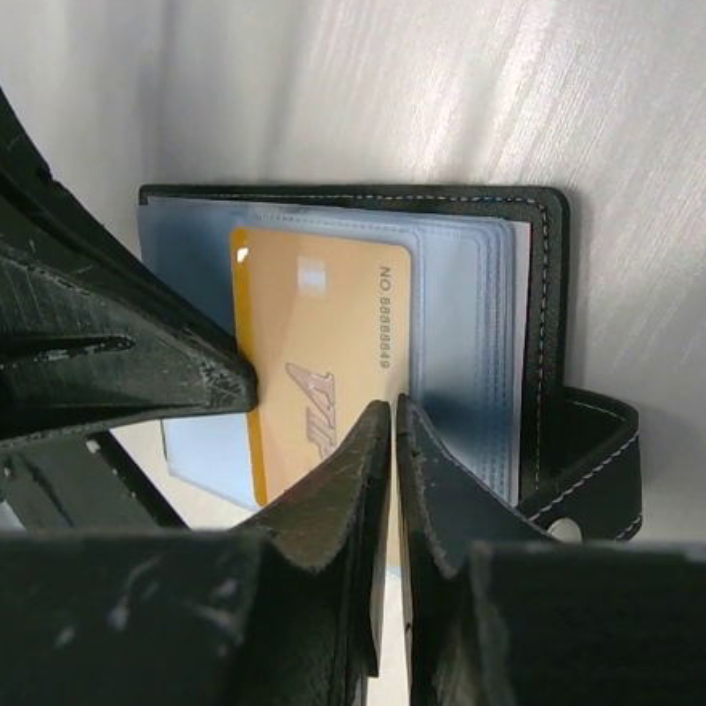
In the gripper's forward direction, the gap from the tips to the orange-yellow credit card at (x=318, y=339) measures 0.02 metres.
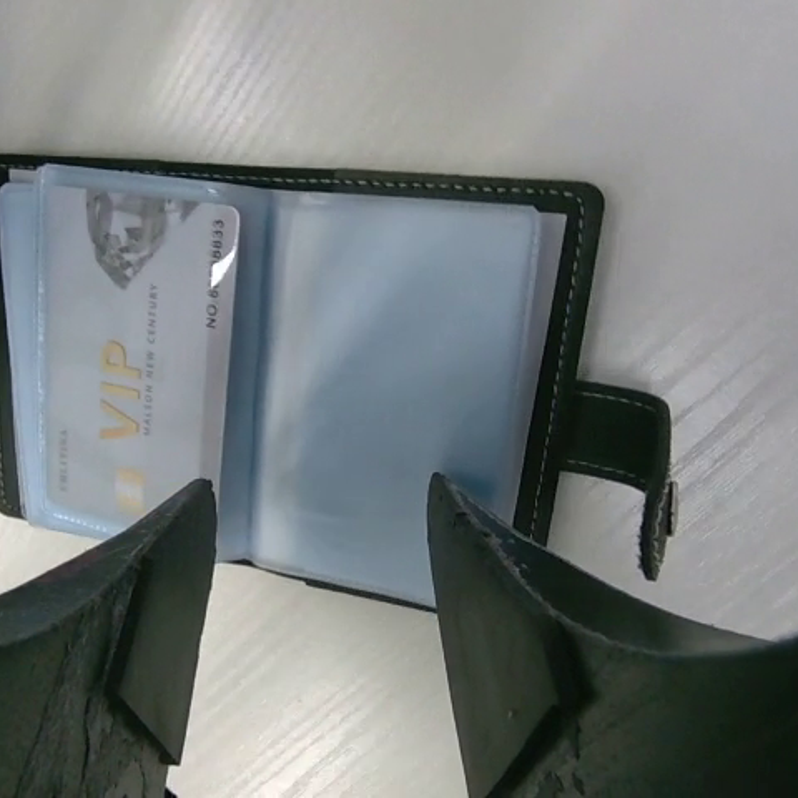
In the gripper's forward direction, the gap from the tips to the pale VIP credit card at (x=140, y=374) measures 0.03 metres.
